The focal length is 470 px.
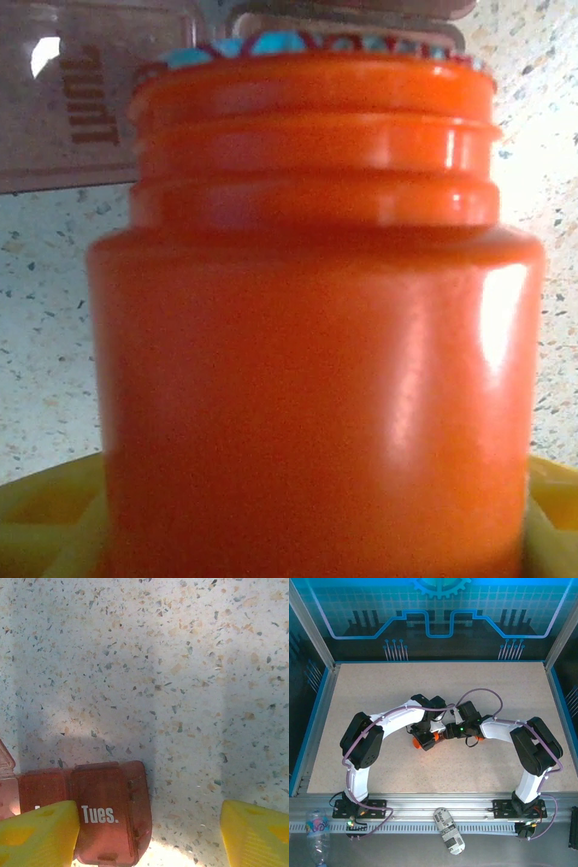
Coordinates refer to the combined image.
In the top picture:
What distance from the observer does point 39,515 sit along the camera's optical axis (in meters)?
0.07

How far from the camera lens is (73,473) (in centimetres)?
7.3

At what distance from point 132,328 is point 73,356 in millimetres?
98

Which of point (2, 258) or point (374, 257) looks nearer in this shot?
point (374, 257)

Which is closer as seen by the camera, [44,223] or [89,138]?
[89,138]

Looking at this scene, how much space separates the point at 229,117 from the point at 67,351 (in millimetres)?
110

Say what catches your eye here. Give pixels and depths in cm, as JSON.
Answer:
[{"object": "orange bottle", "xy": [309, 349], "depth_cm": 4.6}]

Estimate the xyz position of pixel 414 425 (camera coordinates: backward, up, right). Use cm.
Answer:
(-4.8, -1.4, 1.3)

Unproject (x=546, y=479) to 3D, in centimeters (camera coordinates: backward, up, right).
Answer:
(-6.7, -2.8, 3.8)

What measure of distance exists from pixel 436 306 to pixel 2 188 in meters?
0.06

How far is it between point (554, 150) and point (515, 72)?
0.02 meters

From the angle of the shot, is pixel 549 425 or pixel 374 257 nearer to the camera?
pixel 374 257

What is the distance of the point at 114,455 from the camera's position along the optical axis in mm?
56

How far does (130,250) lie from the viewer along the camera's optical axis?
5.0cm

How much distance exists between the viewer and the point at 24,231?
0.382 ft

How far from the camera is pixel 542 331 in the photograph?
12.6 centimetres

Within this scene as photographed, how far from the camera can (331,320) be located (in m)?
0.04

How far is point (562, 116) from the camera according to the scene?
9.7cm
